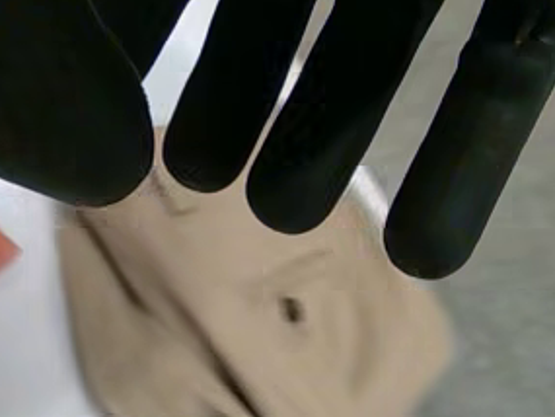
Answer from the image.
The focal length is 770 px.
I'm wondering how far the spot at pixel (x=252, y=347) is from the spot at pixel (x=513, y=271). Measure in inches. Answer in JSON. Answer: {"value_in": 18.0}
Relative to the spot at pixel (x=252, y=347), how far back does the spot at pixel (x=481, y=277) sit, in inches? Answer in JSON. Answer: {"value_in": 16.1}
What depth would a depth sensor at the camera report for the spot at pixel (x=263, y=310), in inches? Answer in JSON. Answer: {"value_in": 14.9}
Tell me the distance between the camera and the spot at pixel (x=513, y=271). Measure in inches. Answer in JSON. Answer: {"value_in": 29.0}
